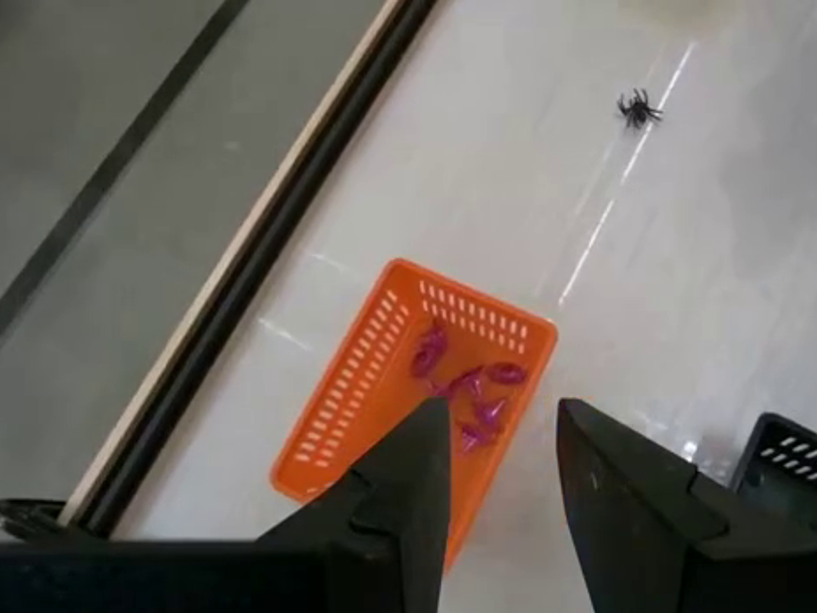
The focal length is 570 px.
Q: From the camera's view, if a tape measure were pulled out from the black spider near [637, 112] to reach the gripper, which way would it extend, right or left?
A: Left
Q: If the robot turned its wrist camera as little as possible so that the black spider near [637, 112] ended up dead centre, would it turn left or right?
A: Right
